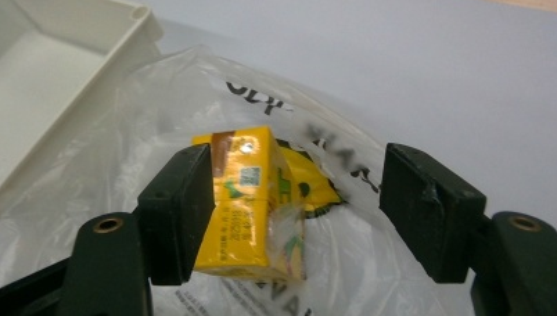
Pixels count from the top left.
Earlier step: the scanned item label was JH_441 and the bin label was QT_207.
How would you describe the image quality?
Slightly soft and grainy
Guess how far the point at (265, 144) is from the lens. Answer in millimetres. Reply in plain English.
By my estimate, the point at (265, 144) is 139 millimeters from the camera.
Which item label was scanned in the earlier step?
JH_441
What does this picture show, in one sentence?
Two black gripper fingers are positioned over a clear plastic bag holding yellow packaged items, with part of a white tray at the upper left.
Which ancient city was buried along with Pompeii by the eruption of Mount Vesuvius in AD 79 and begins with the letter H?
The city was Herculaneum.
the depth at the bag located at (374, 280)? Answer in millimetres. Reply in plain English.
The bag located at (374, 280) is at a depth of 196 millimeters.
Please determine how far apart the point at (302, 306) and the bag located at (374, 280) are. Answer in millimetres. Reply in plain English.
The distance from the point at (302, 306) to the bag located at (374, 280) is 50 millimeters.
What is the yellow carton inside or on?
A clear plastic bag
